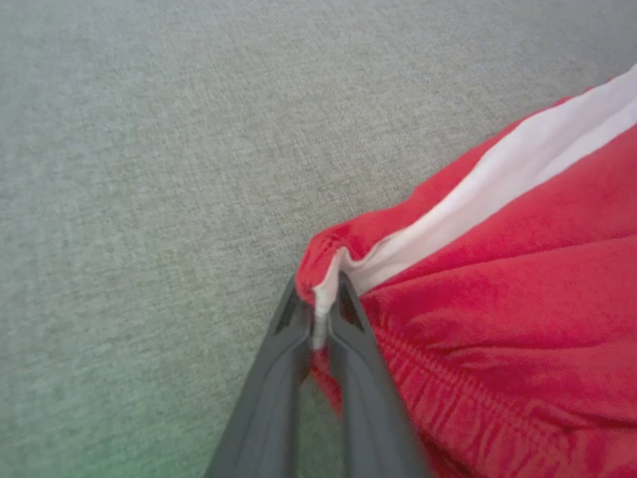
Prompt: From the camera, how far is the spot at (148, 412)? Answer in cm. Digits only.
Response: 8.1

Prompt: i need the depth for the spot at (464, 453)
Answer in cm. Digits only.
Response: 7.9

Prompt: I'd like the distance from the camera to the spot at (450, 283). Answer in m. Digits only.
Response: 0.099

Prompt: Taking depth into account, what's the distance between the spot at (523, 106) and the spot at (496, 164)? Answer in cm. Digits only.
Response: 5.6

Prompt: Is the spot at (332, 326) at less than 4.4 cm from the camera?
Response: no

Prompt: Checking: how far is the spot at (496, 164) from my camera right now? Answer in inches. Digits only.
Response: 4.8

